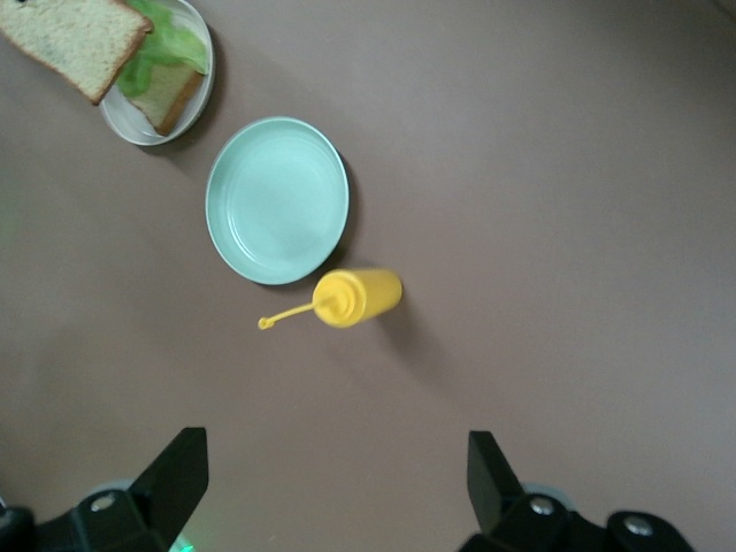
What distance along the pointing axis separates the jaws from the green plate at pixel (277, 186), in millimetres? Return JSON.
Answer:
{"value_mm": 406}
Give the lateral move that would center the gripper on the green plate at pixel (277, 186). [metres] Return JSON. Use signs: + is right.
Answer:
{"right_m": -0.10}
